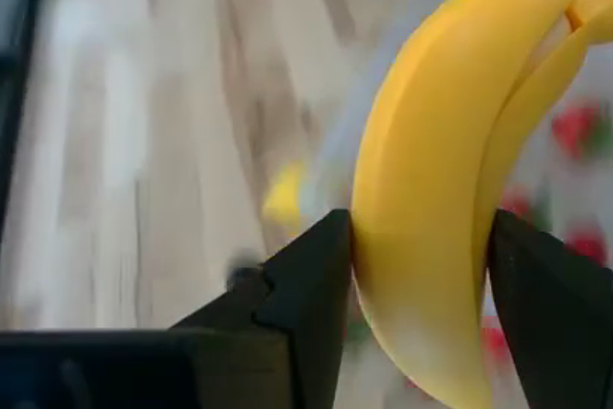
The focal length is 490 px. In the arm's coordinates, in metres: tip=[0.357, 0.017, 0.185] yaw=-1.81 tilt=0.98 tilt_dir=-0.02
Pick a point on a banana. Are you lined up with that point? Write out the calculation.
Banana: pixel (462, 157)
Spot straight below the gripper: (420, 230)
Error right in the image ≈ 0.014 m
Error up in the image ≈ 0.001 m
Image right, in the arm's axes = (cos(yaw), sin(yaw)) = (cos(-1.81), sin(-1.81)) = (-0.237, -0.972)
Image up, in the arm's axes = (-sin(yaw), cos(yaw)) = (0.972, -0.237)
Move = error right × image right + error up × image up = 0.014 × (-0.237, -0.972) + 0.001 × (0.972, -0.237) = (-0.002, -0.014) m
Target = tip + move = (0.357, 0.017) + (-0.002, -0.014) = (0.355, 0.003) m
Distance to move = √((-0.002)² + (-0.014)²) = 0.014 m
Lined up (within 0.02 m)? 0.014 < 0.02, so yes
